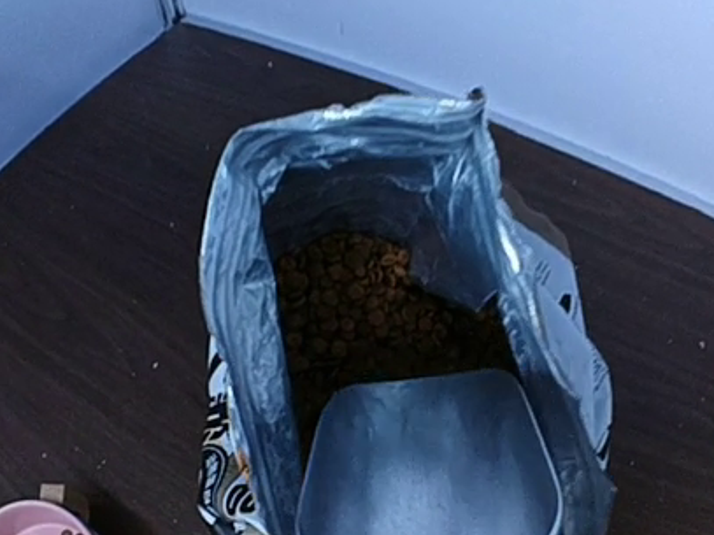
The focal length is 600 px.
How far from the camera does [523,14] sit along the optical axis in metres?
0.550

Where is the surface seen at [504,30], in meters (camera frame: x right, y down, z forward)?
(0.150, -0.249, 0.576)

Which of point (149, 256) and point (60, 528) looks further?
point (149, 256)

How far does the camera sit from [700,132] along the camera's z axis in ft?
1.712

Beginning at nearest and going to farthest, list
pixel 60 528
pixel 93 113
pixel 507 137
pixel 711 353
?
pixel 60 528
pixel 711 353
pixel 507 137
pixel 93 113

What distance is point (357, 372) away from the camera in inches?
11.50

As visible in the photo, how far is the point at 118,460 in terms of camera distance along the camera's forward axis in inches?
17.14

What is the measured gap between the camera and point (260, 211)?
191 millimetres

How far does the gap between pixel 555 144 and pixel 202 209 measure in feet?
1.240

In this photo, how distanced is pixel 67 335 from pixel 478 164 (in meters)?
0.444

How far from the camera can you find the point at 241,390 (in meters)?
0.167

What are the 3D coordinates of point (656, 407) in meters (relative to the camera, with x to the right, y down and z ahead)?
(0.243, 0.116, 0.434)

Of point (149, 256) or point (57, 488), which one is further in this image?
point (149, 256)

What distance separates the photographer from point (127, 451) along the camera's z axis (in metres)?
0.440

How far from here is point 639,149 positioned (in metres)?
0.580

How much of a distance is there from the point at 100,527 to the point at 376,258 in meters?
0.309

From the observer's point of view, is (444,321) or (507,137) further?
(507,137)

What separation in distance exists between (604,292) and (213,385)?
378mm

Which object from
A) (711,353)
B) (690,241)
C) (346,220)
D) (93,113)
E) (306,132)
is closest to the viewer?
(306,132)

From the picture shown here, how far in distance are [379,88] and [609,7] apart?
28.2cm

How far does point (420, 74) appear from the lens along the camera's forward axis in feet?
2.244

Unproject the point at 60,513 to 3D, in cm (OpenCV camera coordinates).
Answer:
(-21.2, 16.9, 36.0)

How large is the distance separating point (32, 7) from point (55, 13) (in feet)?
0.122
